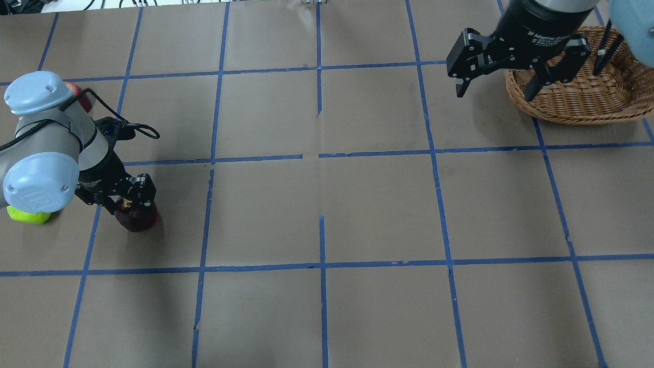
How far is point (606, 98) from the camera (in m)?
0.890
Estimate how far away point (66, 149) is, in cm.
51.5
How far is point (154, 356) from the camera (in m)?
0.734
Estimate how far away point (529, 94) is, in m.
0.533
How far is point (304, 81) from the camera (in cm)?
96.9
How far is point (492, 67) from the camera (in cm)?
47.7
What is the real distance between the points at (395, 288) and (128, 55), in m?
0.869
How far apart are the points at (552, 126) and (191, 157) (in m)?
0.804
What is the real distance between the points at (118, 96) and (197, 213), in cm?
38.5
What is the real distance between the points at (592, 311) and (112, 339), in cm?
89.0
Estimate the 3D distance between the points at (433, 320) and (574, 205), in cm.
37.7
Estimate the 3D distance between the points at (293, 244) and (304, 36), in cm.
54.2
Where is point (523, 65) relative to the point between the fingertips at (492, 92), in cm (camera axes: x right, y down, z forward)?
0.5, -2.0, -7.0
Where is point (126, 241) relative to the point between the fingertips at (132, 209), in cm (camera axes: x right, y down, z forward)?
-2.8, 7.2, 3.4
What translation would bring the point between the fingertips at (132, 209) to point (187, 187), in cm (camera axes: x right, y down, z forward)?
8.6, -3.7, 7.7
